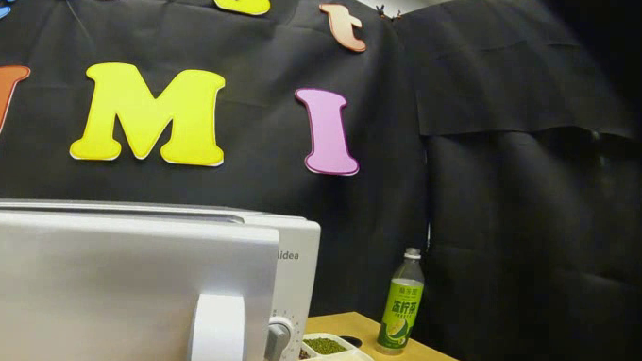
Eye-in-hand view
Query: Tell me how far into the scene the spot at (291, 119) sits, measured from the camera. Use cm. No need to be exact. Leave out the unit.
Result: 74
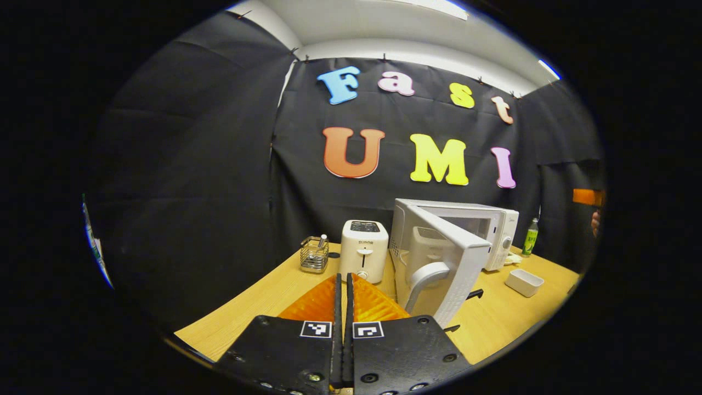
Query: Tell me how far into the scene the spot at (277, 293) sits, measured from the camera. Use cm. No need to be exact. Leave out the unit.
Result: 32
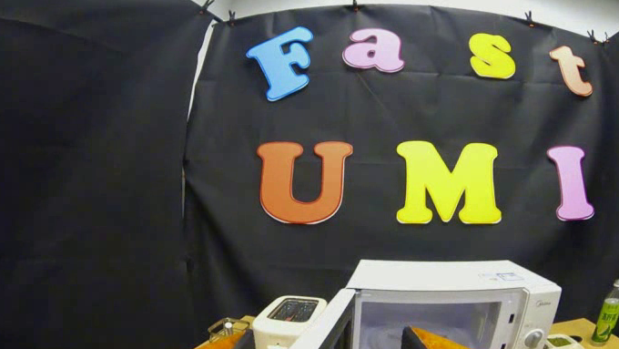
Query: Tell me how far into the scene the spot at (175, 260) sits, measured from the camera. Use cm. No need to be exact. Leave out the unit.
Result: 85
